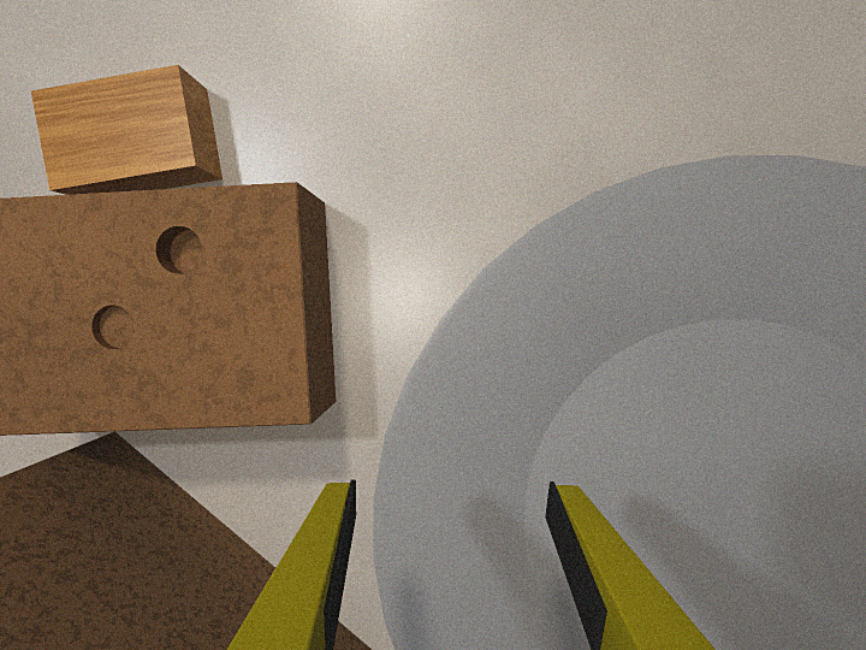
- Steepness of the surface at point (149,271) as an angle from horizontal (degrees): 0
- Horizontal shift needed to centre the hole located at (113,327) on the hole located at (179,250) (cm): 3.3
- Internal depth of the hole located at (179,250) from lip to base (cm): 0.8
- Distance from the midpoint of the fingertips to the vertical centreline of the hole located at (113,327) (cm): 11.6
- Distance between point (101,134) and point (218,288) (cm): 7.2
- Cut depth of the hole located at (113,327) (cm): 0.4
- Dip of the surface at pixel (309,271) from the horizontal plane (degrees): 90
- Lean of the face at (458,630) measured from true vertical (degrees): 79
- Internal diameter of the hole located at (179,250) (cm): 1.5
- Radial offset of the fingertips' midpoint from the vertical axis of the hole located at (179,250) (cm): 10.7
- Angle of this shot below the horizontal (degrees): 86
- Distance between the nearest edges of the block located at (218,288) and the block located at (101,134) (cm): 0.5
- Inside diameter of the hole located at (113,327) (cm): 1.4
